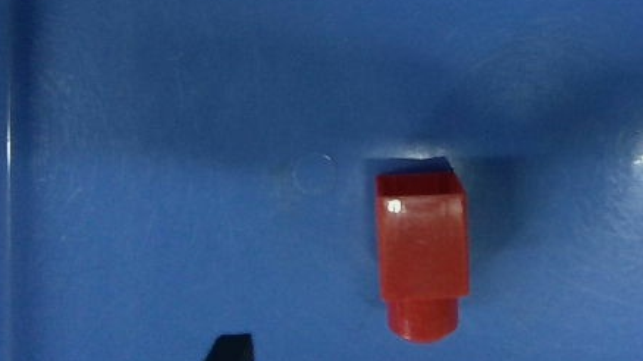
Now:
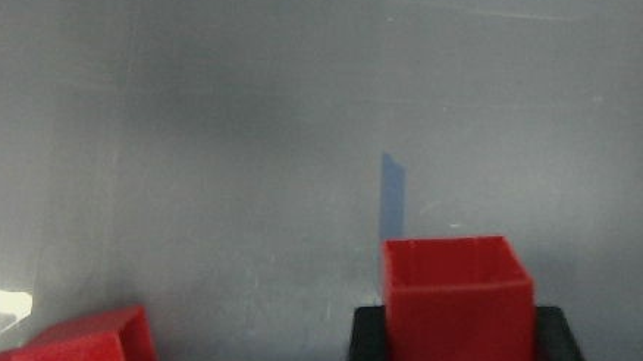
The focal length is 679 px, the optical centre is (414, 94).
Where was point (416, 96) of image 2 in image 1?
out of view
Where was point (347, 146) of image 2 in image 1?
out of view
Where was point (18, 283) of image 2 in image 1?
out of view
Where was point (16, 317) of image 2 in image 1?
out of view
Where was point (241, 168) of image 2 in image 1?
out of view
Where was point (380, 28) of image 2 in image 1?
out of view
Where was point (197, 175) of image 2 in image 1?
out of view
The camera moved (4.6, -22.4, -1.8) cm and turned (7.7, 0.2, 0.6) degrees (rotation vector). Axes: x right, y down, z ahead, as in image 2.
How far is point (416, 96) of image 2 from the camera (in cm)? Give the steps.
Same point in image 1: out of view, so can't triangulate
Estimated depth: about 28.0 cm
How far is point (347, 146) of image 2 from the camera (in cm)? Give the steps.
Same point in image 1: out of view, so can't triangulate
Estimated depth: about 27.7 cm
